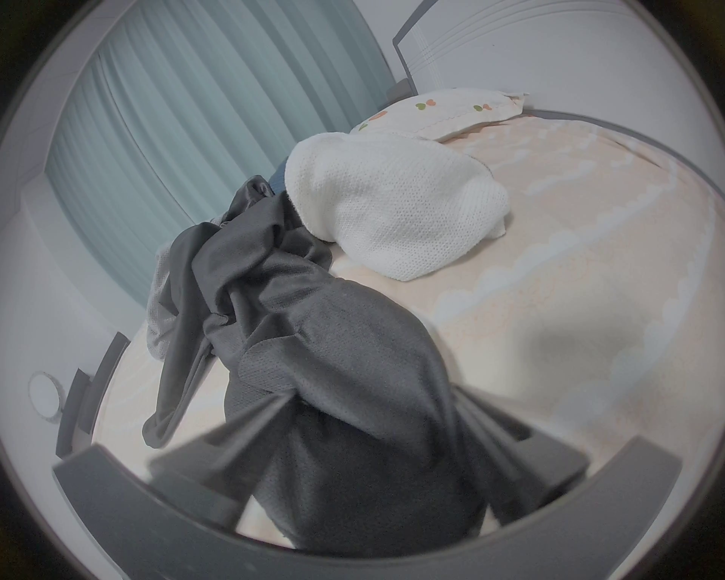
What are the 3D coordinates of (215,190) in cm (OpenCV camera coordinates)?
(-104.1, -71.2, 109.5)

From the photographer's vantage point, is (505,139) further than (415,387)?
Yes

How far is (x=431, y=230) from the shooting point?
0.111 meters

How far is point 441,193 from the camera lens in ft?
0.349

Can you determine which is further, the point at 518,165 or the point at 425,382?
the point at 518,165

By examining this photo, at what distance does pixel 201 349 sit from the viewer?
0.156 metres

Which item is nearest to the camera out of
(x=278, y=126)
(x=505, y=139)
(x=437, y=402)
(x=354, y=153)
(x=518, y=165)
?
(x=437, y=402)

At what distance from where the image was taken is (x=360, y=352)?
4.45 inches

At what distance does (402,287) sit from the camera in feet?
0.404

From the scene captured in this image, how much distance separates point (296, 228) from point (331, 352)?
10.5cm

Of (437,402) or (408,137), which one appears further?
(408,137)

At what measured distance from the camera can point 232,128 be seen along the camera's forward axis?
2.819ft

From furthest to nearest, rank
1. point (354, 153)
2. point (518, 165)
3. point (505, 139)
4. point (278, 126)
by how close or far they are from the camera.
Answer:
point (278, 126) > point (505, 139) > point (518, 165) > point (354, 153)

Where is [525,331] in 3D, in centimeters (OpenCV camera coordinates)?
(7.3, 1.8, 7.1)

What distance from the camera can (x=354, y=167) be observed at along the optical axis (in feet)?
0.359

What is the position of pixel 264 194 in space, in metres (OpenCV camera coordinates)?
(-0.119, -0.118, 0.210)

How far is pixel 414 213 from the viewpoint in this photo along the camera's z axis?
110 millimetres

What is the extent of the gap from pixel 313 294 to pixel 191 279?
5.49 inches

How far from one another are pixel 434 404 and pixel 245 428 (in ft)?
0.301

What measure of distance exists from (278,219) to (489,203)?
6.07 inches

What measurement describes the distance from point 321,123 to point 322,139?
1267 mm

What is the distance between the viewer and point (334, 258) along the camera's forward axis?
0.597 feet

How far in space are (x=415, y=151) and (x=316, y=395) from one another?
0.528 feet
